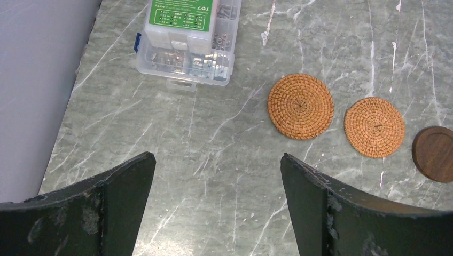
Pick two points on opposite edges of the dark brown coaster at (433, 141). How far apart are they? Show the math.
Physical size ≈ 8.6 cm
Edges: (432, 126), (432, 179)
Size in pixels = 179 - 126 = 53 px
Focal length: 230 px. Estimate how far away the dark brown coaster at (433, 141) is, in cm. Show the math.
Distance from the camera = focal length × physical size / size in pixels = 230 × 8.6 / 53 = 37.3 cm
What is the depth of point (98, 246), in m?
0.084
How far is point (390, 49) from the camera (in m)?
0.396
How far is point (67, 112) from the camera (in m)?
0.349
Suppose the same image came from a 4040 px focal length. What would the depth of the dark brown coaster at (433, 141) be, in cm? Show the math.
Distance from the camera = focal length × physical size / size in pixels = 4040 × 8.6 / 53 = 655.5 cm
